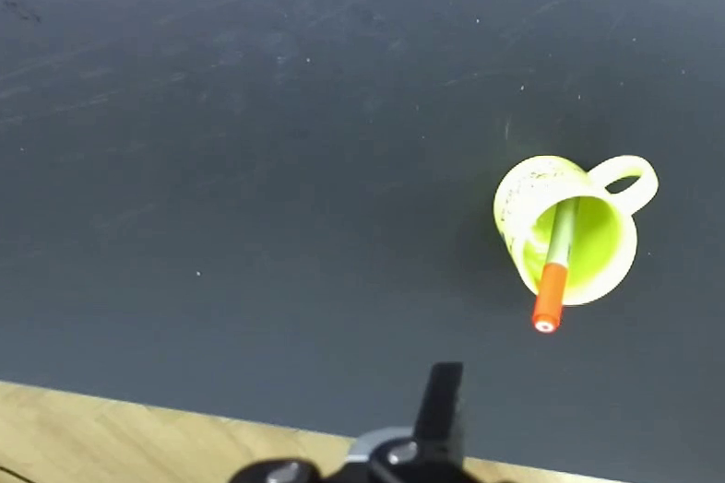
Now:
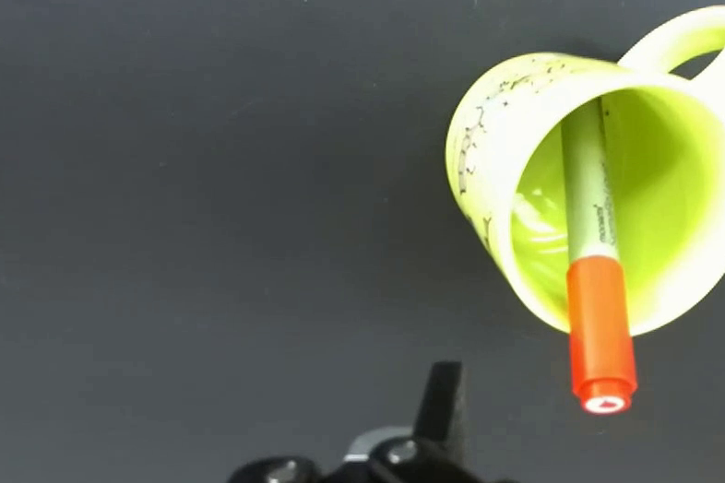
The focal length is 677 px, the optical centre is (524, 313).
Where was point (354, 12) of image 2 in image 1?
[455, 135]
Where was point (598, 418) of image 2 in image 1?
[565, 354]
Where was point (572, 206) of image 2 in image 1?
[553, 239]
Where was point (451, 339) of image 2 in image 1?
[486, 301]
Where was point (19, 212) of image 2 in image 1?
[287, 221]
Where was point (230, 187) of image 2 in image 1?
[385, 215]
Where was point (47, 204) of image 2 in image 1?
[300, 217]
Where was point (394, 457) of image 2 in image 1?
on the gripper
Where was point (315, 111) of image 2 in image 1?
[431, 180]
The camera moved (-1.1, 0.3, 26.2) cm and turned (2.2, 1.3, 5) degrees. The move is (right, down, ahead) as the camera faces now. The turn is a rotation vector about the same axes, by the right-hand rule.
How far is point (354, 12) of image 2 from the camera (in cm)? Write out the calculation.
Same point in image 1: (455, 135)
Lens distortion: small
Corrected for the turn = (455, 135) rotated by (-2.2, -1.3, -5) degrees = (426, 169)
Disparity in y = 169 - 12 = 157 px
Pixels from centre = 169 - 313 = -144 px
Depth = (focal length · move down - pixels from centre · move ahead) / disparity = (677 · 0.3 - (-144) · 26.2) / 157 = (203.1 - (-3772.8)) / 157 = 3975.9 / 157 = 25.3 cm
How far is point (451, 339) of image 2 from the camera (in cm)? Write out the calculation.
Same point in image 1: (486, 301)
Lens distortion: small
Corrected for the turn = (486, 301) rotated by (-2.2, -1.3, -5) degrees = (471, 331)
Disparity in x = 471 - 451 = 20 px
Pixels from centre = 471 - 524 = -53 px
Depth = (focal length · move right - pixels from centre · move ahead) / disparity = (677 · (-1.1) - (-53) · 26.2) / 20 = (-744.7 - (-1388.6)) / 20 = 643.9 / 20 = 32.2 cm
